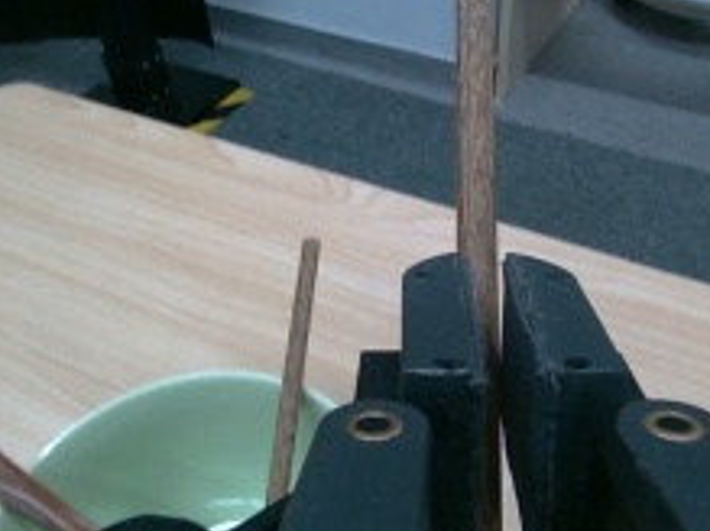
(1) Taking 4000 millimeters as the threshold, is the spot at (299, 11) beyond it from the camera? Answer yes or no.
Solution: no
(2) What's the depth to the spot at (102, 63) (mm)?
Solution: roughly 1716 millimeters
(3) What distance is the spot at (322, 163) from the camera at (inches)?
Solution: roughly 56.6 inches
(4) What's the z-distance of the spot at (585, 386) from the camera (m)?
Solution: roughly 0.073 meters
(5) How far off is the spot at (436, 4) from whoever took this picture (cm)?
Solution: roughly 147.8 centimeters
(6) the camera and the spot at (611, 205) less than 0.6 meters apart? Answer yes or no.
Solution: no
